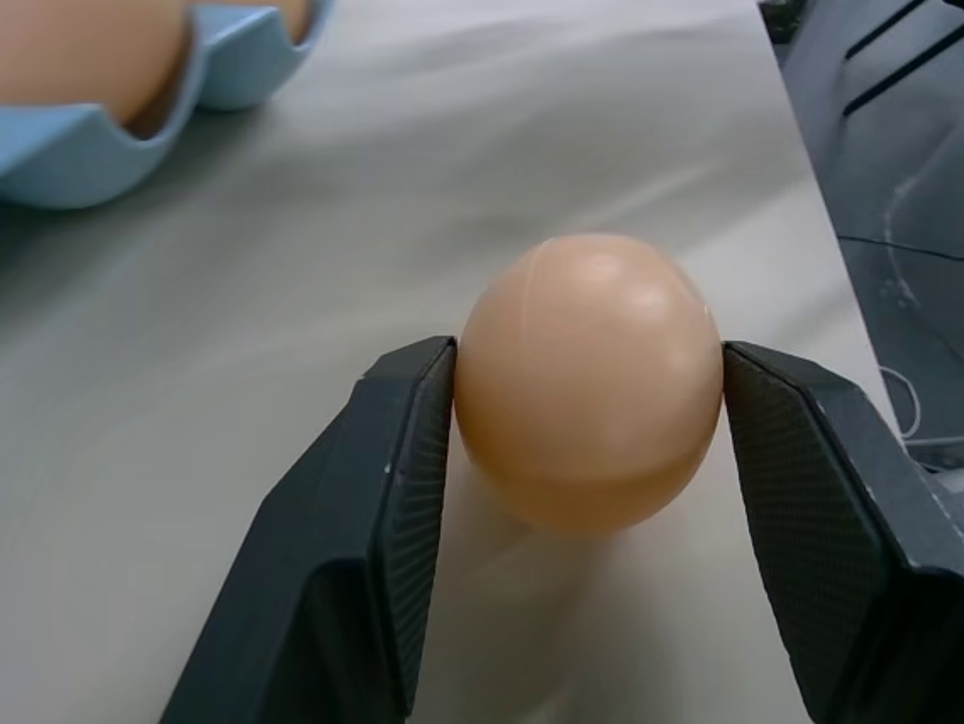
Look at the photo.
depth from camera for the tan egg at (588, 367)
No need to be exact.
4in
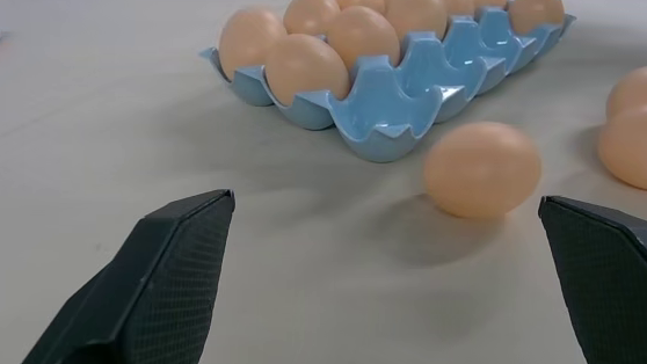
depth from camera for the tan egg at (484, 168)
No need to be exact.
7in
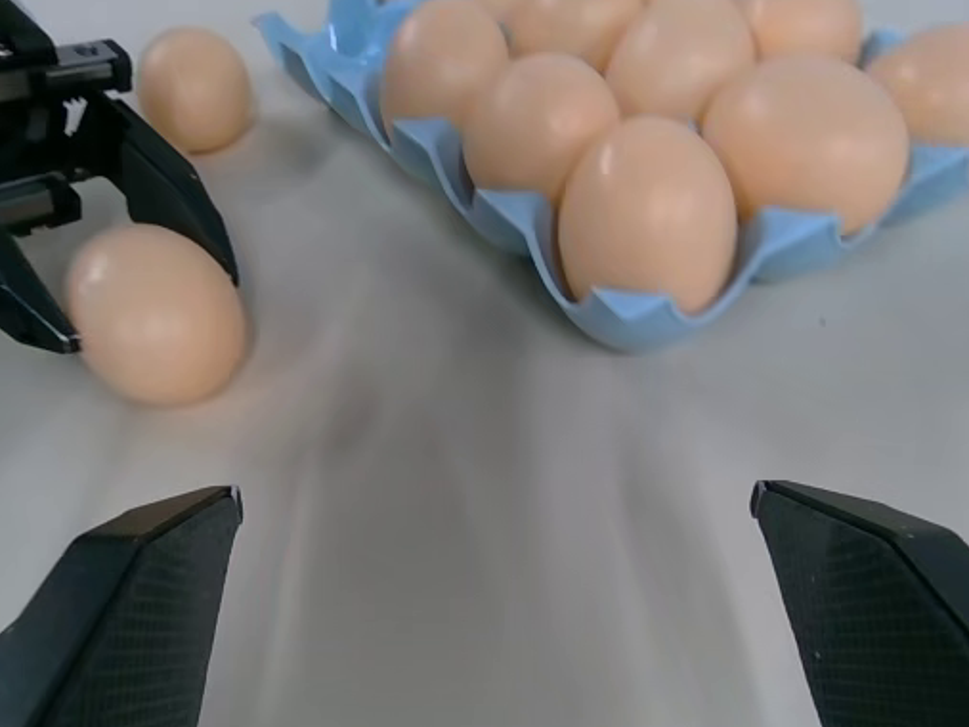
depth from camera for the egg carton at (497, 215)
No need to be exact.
7in
